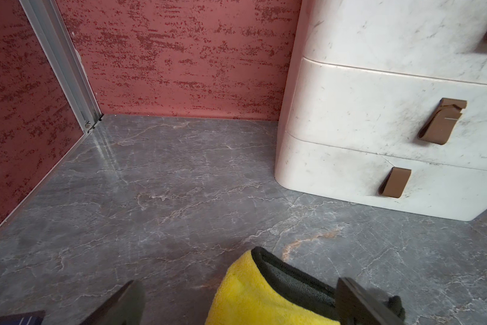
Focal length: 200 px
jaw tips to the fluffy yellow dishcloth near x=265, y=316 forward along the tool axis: 2.8 cm
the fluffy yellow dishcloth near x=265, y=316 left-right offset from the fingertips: right 2.0 cm
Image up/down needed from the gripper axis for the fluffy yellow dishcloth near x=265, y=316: down
